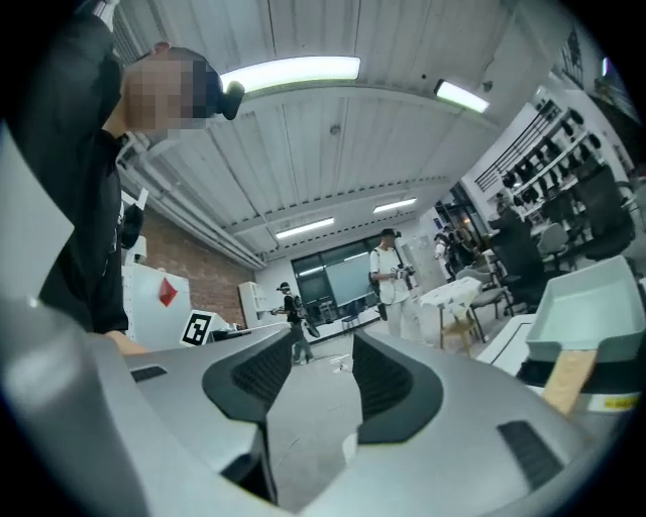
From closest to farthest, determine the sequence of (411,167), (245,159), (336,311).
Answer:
(245,159) < (411,167) < (336,311)

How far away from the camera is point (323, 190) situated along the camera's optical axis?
2.716 metres

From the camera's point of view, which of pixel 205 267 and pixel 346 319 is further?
pixel 346 319

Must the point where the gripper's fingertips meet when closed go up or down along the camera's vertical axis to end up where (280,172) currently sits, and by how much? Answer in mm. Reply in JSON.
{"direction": "up", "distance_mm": 1283}

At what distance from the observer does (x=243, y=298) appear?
295.1cm

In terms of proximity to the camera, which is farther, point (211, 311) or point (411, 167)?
point (411, 167)

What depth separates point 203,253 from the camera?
2191 millimetres

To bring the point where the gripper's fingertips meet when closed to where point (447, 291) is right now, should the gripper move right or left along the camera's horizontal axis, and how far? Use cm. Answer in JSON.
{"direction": "right", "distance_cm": 124.3}

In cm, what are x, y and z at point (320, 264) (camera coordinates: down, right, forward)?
(24.2, -7.9, 476.0)

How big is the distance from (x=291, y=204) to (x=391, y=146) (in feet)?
6.706

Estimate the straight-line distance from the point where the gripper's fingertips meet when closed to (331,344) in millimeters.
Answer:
3872

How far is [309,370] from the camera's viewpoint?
7.147ft

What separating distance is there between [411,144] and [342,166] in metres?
1.306

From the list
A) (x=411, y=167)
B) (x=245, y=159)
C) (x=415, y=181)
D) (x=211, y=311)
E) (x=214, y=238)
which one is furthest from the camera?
(x=415, y=181)

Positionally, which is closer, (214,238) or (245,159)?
(245,159)

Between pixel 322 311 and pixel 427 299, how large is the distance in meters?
3.444

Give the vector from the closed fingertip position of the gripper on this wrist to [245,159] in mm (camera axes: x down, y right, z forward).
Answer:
(-1288, -972, 1524)

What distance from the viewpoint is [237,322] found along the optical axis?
8.410ft

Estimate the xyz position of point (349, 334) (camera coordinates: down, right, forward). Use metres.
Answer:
(2.078, 0.708, 3.761)

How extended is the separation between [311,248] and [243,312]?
268.9 cm

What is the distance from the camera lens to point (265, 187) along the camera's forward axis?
2.205 metres

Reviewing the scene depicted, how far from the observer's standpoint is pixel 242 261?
137.96 inches

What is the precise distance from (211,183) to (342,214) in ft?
9.258

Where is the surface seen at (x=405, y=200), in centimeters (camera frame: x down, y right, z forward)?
(-132.4, 194.7, 325.4)

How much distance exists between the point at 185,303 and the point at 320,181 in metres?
2.488

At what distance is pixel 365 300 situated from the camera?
442.9 centimetres

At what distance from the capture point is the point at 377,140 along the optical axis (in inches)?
75.77
